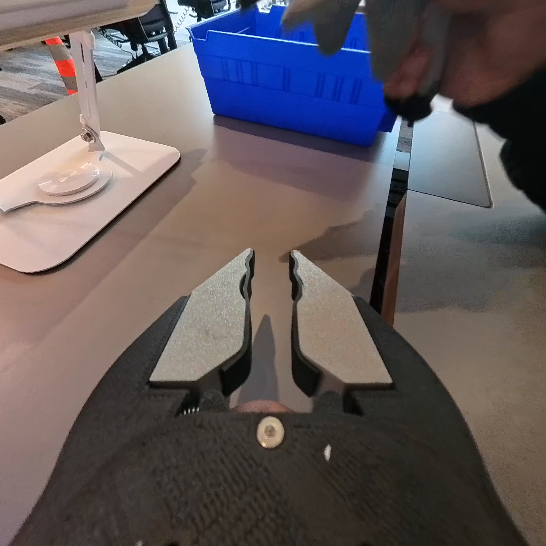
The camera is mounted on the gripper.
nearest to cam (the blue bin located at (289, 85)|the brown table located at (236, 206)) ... The brown table.
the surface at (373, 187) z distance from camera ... 0.285 metres.
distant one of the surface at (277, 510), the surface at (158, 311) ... The surface at (158, 311).
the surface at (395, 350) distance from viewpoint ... 0.072 metres.
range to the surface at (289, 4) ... 0.096 metres.
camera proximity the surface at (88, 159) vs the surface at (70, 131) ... The surface at (88, 159).
